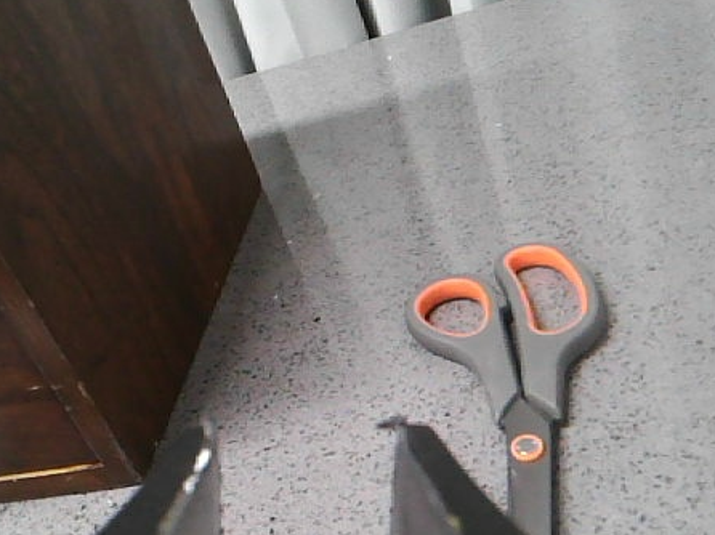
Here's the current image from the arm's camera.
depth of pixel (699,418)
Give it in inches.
10.4 inches
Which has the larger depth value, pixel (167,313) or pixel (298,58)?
Pixel (298,58)
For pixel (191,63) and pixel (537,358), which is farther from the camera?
Pixel (191,63)
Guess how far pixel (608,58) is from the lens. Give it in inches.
20.3 inches
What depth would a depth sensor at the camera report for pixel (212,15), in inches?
27.6 inches
